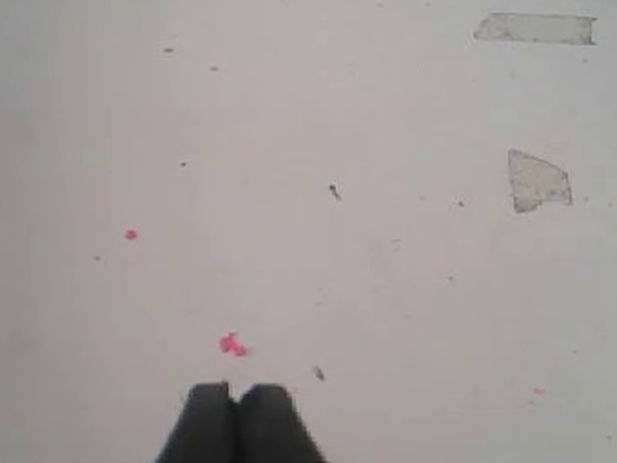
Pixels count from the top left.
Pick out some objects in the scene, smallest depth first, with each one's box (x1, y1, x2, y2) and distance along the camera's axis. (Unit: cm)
- gray tape piece: [508, 149, 573, 214], 30.5 cm
- gray tape piece: [474, 13, 597, 45], 36.9 cm

